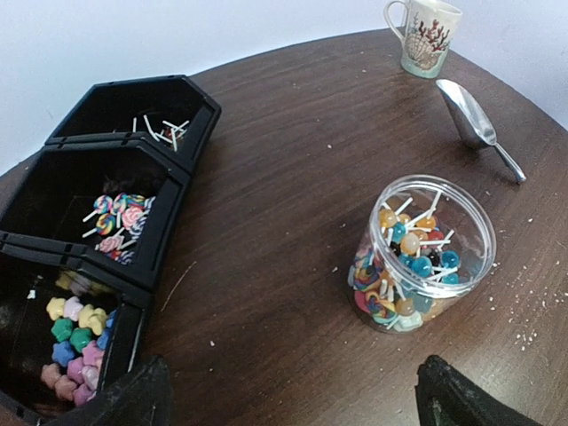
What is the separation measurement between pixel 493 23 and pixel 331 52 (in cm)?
43.1

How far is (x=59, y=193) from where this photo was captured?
0.27 m

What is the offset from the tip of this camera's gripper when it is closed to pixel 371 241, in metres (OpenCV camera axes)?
(0.047, -0.041, 0.083)

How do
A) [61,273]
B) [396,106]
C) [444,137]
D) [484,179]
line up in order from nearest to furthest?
[61,273], [484,179], [444,137], [396,106]

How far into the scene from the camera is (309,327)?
0.751ft

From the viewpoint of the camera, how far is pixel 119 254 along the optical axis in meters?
0.25

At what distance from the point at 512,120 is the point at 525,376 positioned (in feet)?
1.43

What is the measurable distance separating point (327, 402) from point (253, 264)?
5.23 inches

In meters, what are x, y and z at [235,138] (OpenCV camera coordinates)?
(-0.070, -0.103, 0.356)

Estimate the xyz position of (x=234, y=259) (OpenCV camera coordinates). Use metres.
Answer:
(-0.051, 0.034, 0.263)

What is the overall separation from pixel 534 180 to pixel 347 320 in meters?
0.35

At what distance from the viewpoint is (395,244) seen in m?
0.21

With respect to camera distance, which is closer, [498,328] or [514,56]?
[498,328]

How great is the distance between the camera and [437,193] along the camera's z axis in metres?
0.20

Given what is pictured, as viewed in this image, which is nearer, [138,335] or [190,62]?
[138,335]

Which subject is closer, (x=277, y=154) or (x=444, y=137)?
(x=277, y=154)

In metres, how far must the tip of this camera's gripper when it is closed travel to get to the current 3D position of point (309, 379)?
0.13

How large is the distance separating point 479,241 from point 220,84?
1.394 ft

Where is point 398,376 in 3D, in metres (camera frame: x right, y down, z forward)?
(0.084, 0.122, 0.204)

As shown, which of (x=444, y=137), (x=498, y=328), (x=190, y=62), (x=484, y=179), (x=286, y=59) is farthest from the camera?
(x=286, y=59)

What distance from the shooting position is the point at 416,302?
170 millimetres

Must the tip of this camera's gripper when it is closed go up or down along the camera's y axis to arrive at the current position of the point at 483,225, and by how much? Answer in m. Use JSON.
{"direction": "up", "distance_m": 0.050}

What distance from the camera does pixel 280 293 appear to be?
0.24 metres

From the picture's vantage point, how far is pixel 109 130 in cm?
34.0

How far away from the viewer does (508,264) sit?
0.848 feet

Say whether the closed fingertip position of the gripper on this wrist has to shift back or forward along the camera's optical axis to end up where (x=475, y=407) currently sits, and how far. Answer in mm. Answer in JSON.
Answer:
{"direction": "back", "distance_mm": 36}

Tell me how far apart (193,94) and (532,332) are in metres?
0.45
